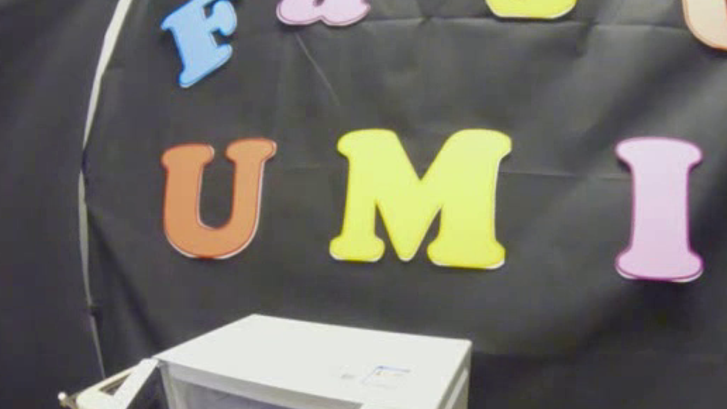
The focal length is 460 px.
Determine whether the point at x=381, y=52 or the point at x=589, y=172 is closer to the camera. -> the point at x=589, y=172
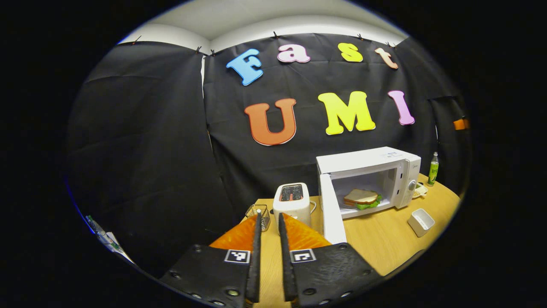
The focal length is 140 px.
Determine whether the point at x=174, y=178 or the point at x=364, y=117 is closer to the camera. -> the point at x=174, y=178
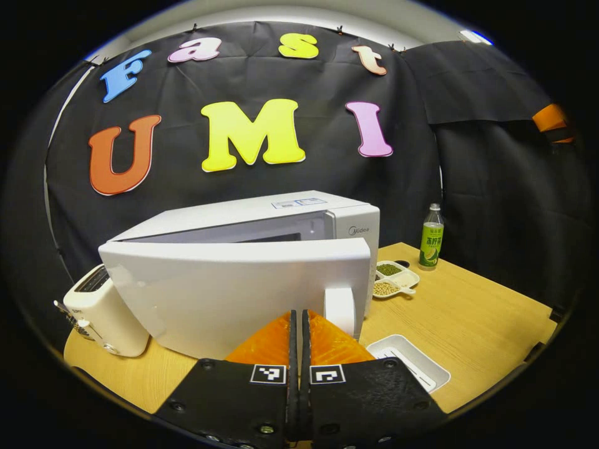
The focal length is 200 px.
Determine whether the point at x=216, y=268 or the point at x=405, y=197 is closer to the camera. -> the point at x=216, y=268
